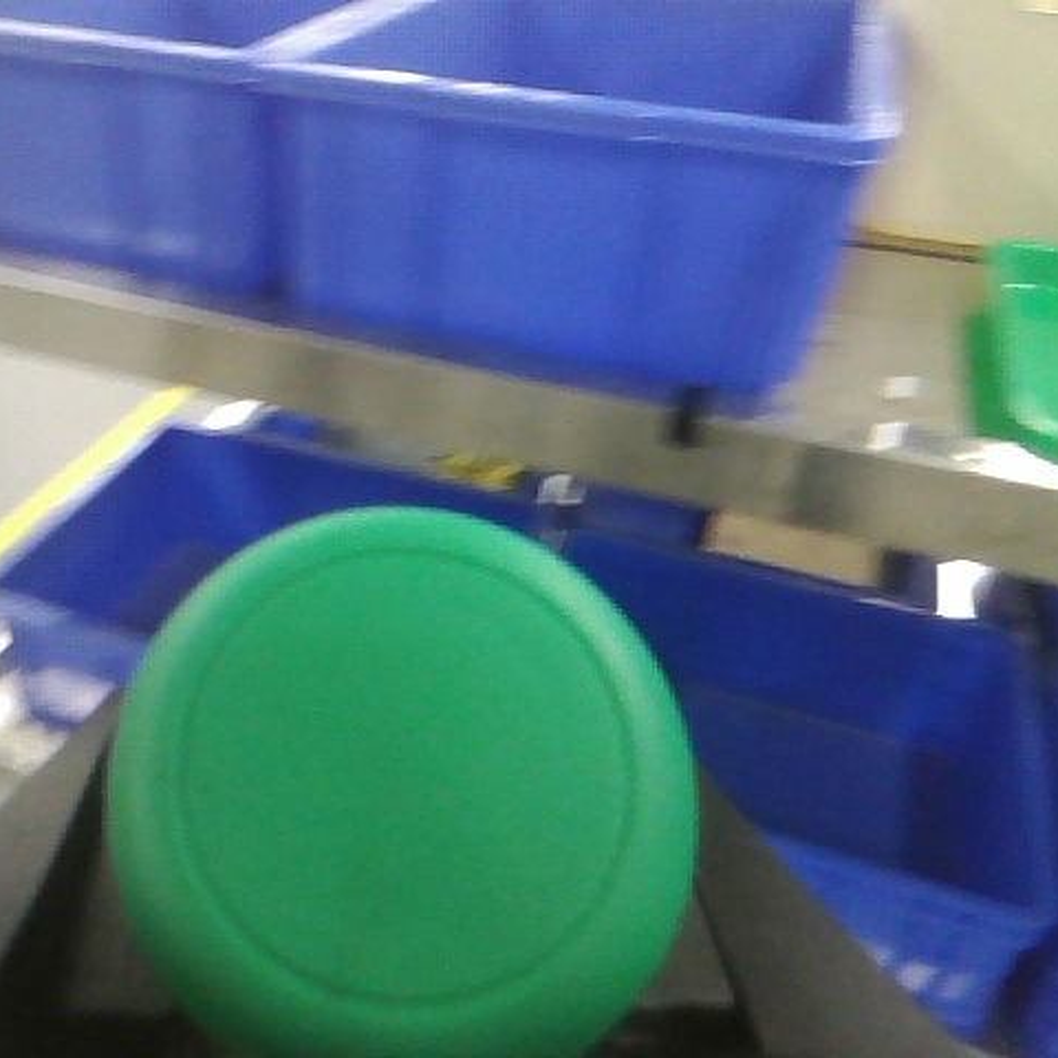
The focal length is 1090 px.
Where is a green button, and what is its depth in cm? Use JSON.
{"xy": [402, 783], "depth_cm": 7.8}
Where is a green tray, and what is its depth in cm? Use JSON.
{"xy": [1045, 331], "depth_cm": 75.3}
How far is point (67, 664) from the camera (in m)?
0.999
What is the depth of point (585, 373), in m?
0.660
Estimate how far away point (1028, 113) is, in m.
0.834
